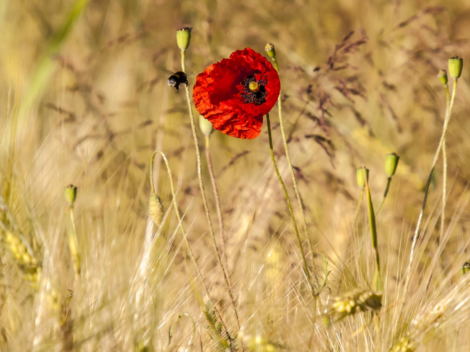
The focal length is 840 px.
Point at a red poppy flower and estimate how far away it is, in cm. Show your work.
Position in the image: (237, 93)
Edges: (213, 124), (265, 58)
Span in pixels = sqrt((265 - 213)^2 + (124 - 58)^2) = 84 px
Real span ≈ 6.5 cm
Distance from the camera = focal length * real span / span in pixels = 840 * 6.5 / 84 = 65.0 cm
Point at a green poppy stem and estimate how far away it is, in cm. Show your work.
Position in the image: (204, 195)
Edges: (181, 51), (237, 328)
Span in pixels = sqrt((237 - 181)^2 + (328 - 51)^2) = 283 px
Real span ≈ 21.1 cm
Distance from the camera = focal length * real span / span in pixels = 840 * 21.1 / 283 = 62.6 cm
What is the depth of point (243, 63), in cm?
65.0
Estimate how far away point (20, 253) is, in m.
0.65
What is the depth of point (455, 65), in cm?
64.8
